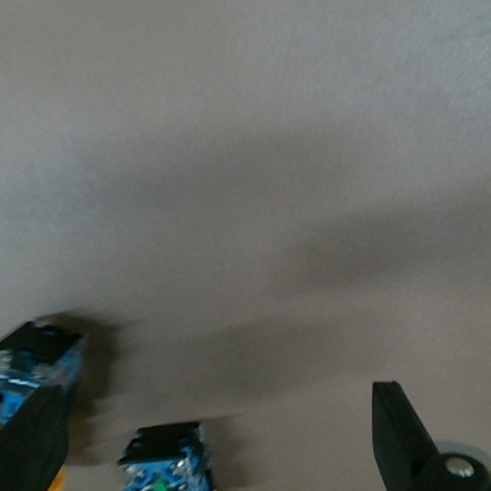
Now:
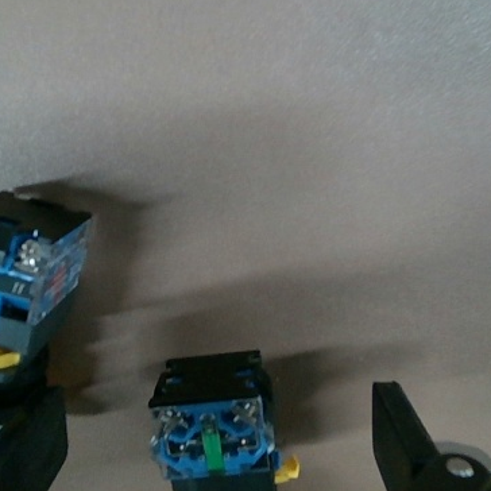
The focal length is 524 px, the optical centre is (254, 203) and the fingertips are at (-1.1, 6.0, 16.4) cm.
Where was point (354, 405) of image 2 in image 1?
[266, 460]
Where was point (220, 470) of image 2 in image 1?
out of view
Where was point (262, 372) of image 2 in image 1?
[196, 440]
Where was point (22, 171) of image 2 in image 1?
[39, 307]
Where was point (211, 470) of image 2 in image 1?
out of view
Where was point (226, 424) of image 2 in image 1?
[168, 476]
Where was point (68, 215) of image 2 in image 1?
[67, 337]
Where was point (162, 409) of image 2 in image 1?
[127, 465]
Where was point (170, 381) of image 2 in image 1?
[136, 445]
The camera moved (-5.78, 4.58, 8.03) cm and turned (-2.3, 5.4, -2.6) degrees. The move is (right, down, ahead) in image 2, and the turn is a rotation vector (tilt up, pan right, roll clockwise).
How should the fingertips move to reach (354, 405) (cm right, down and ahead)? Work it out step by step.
Match in image 1: (266, 460)
Lens distortion: small
Without the rotation = (266, 460) rotated by (2.3, -5.4, 2.6) degrees = (206, 434)
Disparity in x = 206 − 354 = -148 px
Pixels from centre = 206 − 254 = -48 px
Depth = (focal length × move right − pixels from centre × move ahead) / disparity = (524 × (-5.78) − (-48) × 8.03) / (-148) = (-3028.72 − (-385.44)) / (-148) = -2643.28 / (-148) = 17.9 cm
Right of the camera = (x − centre x) × depth / focal length = (354 − 254) × 17.9 / 524 = 3.4 cm
Down from the camera = (y − centre y) × depth / focal length = (405 − 203) × 17.9 / 524 = 6.9 cm
From the fingertips = (right, down, depth) − fingertips = (3.4, 6.9, 17.9) − (-1.1, 6.0, 16.4) = (4.5, 0.9, 1.5) cm
Between the fingers? maybe
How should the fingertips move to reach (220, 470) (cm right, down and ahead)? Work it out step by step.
Match in image 1: out of view, so can't triangulate
Estimated depth ≈ 15.1 cm
Right of the camera = (x − centre x) × depth / focal length = (220 − 254) × 15.1 / 524 = -1.0 cm
Down from the camera = (y − centre y) × depth / focal length = (470 − 203) × 15.1 / 524 = 7.7 cm
From the fingertips = (right, down, depth) − fingertips = (-1.0, 7.7, 15.1) − (-1.1, 6.0, 16.4) = (0.1, 1.7, -1.3) cm
Between the fingers? maybe
